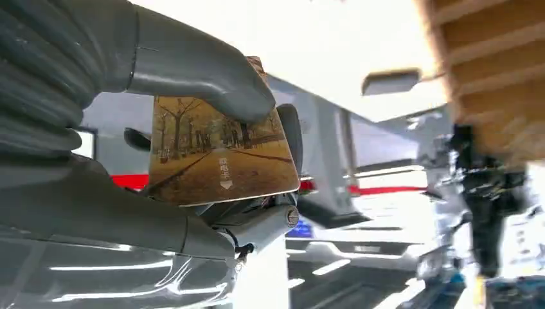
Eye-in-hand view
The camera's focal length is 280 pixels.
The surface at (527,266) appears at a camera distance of 156.8 centimeters.
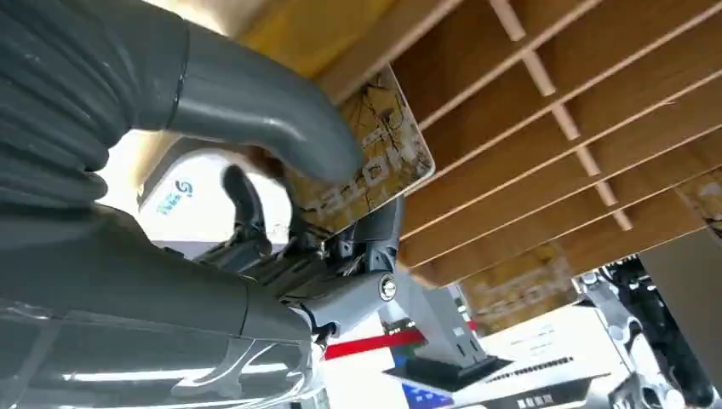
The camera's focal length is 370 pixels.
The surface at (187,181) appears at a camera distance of 22.5 centimeters.
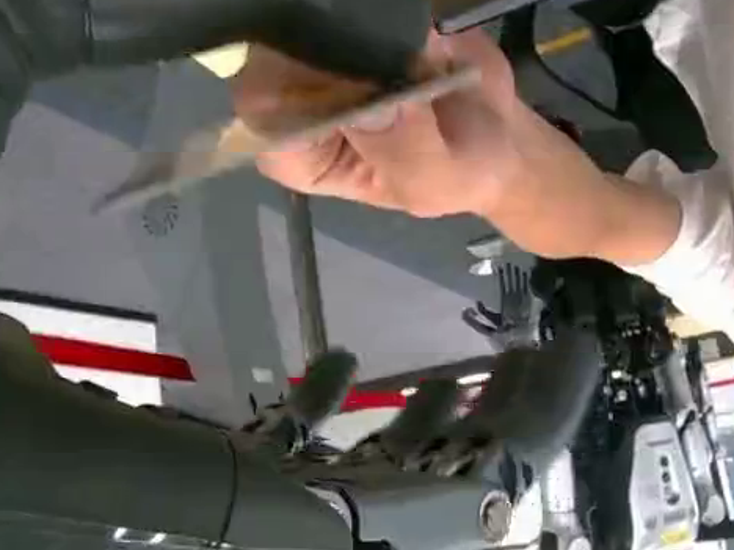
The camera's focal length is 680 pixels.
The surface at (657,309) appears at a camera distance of 205.1 centimeters.
